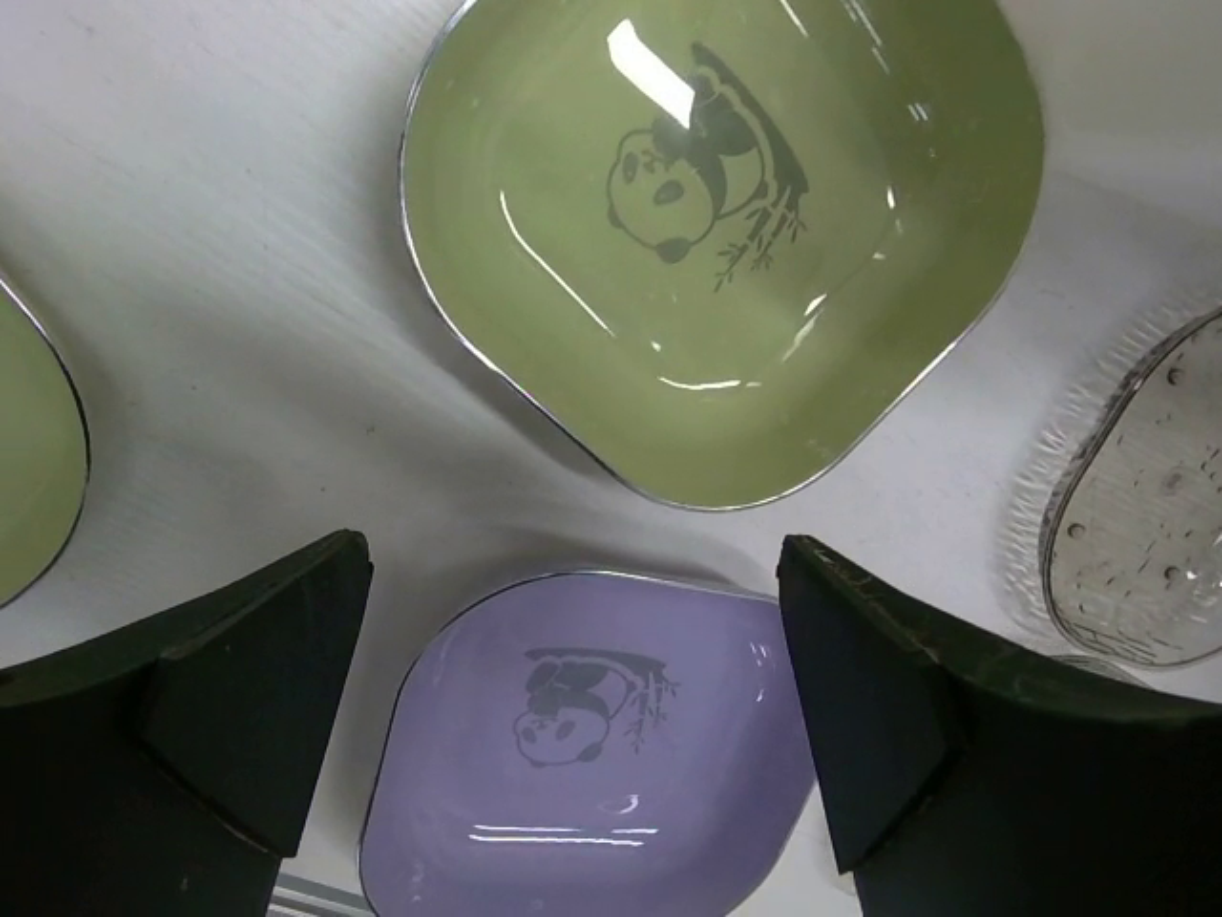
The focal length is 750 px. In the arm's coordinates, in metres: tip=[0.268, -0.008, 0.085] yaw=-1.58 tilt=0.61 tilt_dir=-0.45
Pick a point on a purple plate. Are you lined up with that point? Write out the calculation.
Purple plate: at (596, 755)
Where the gripper would land if it went straight down: (506, 440)
Error right in the image ≈ 0.027 m
Error up in the image ≈ -0.120 m
Image right, in the arm's axes = (cos(yaw), sin(yaw)) = (cos(-1.58), sin(-1.58)) = (-0.009, -1.000)
Image up, in the arm's axes = (-sin(yaw), cos(yaw)) = (1.000, -0.009)
Move = error right * image right + error up * image up = 0.027 * (-0.009, -1.000) + (-0.120) * (1.000, -0.009) = (-0.120, -0.026) m
New position = tip + move = (0.268, -0.008) + (-0.120, -0.026) = (0.148, -0.034) m
Distance to move = sqrt((-0.120)^2 + (-0.026)^2) = 0.123 m
Lined up (within 0.02 m)? 0.123 >= 0.02, so no
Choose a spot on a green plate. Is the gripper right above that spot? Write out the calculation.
Green plate: at (707, 220)
Where the gripper would land if it went straight down: (506, 440)
Error right in the image ≈ 0.058 m
Error up in the image ≈ 0.061 m
Image right, in the arm's axes = (cos(yaw), sin(yaw)) = (cos(-1.58), sin(-1.58)) = (-0.009, -1.000)
Image up, in the arm's axes = (-sin(yaw), cos(yaw)) = (1.000, -0.009)
Move = error right * image right + error up * image up = 0.058 * (-0.009, -1.000) + 0.061 * (1.000, -0.009) = (0.060, -0.059) m
New position = tip + move = (0.268, -0.008) + (0.060, -0.059) = (0.328, -0.067) m
Distance to move = sqrt(0.060^2 + (-0.059)^2) = 0.084 m
Lined up (within 0.02 m)? 0.084 >= 0.02, so no
